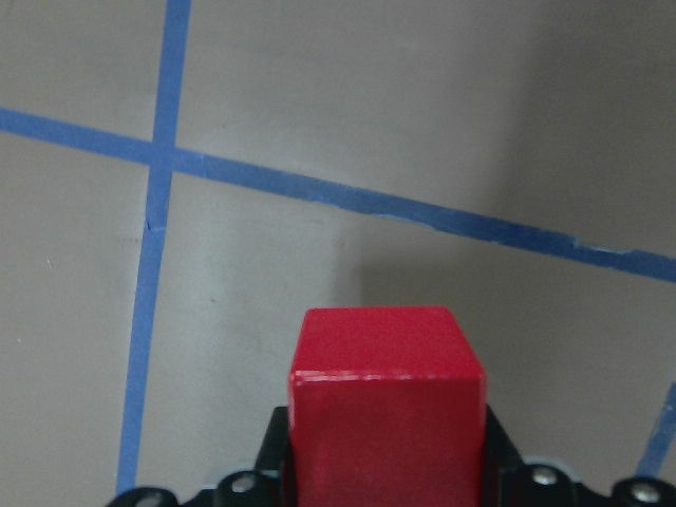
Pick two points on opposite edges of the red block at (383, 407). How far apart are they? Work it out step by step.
True size ≈ 5.2 cm
Edge pixels: (289, 407), (485, 407)
Apparent size = 485 − 289 = 196 px
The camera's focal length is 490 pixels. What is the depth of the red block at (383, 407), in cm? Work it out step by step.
Distance from the camera = focal length × true size / apparent size = 490 × 5.2 / 196 = 13.0 cm
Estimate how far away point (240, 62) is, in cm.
19.9
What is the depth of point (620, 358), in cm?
21.0
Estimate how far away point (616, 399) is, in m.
0.214
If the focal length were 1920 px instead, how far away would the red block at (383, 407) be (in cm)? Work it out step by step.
Distance from the camera = focal length × true size / apparent size = 1920 × 5.2 / 196 = 50.9 cm
